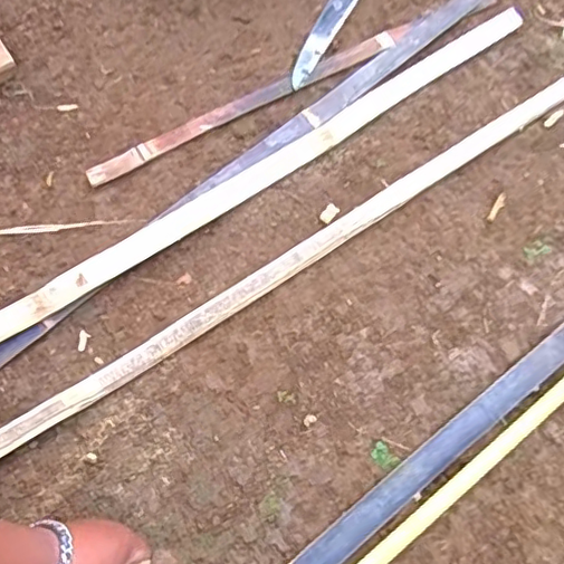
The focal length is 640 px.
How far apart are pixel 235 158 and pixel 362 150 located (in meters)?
0.17

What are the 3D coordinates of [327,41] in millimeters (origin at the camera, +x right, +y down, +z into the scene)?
(56, -333, 955)

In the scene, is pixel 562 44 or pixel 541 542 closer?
pixel 541 542

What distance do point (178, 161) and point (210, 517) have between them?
0.45 m

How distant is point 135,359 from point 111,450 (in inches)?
4.08

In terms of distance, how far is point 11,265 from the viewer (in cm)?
73.0

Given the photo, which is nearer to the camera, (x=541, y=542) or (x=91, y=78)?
(x=541, y=542)

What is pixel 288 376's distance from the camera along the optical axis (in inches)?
27.83

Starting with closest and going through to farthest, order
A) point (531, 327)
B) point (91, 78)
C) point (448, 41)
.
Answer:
point (531, 327) < point (91, 78) < point (448, 41)

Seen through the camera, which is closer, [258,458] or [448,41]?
[258,458]

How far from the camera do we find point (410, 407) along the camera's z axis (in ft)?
2.35

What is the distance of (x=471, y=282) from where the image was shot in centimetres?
80.7

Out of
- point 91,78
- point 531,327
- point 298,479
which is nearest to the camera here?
point 298,479

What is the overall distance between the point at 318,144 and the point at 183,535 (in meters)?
0.51

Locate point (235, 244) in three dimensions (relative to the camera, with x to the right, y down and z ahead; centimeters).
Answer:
(-6.1, -4.4, 78.0)

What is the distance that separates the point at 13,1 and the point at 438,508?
0.87m

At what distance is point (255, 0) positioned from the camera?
99.3cm

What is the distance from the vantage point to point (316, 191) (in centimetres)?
82.8

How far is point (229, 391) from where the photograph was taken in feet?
2.26

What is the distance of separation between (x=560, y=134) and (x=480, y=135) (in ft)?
0.34

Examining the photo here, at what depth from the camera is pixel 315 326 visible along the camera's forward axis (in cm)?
74.2

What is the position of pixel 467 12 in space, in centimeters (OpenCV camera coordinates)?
(25.4, -38.0, 101.3)

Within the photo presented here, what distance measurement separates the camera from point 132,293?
73.5cm
